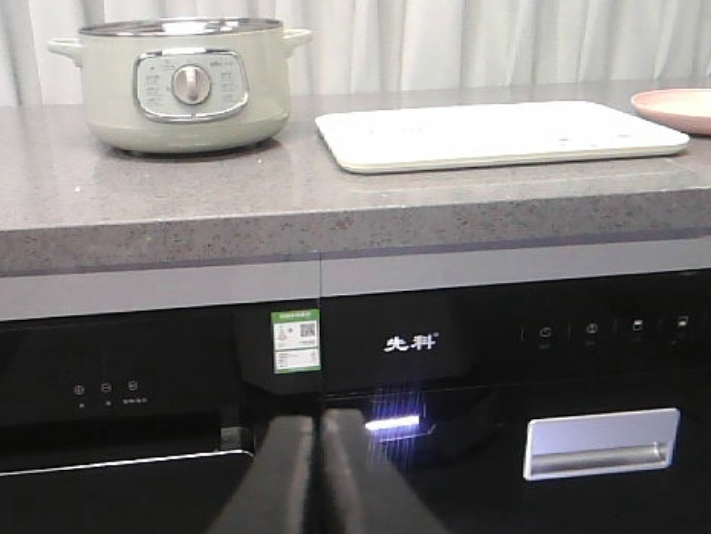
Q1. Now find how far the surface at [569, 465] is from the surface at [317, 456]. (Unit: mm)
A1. ~784 millimetres

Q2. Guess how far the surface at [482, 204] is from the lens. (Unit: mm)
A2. ~685 millimetres

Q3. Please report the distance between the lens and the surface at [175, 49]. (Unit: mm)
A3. ~780 millimetres

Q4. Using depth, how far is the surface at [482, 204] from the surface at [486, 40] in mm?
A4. ~695 millimetres

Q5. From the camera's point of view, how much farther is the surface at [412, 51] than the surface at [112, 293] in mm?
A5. ~593 millimetres

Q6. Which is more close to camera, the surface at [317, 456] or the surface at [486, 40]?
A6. the surface at [317, 456]

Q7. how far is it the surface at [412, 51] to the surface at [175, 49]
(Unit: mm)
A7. ~573 millimetres

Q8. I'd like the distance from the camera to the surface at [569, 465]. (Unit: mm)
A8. ~827 millimetres

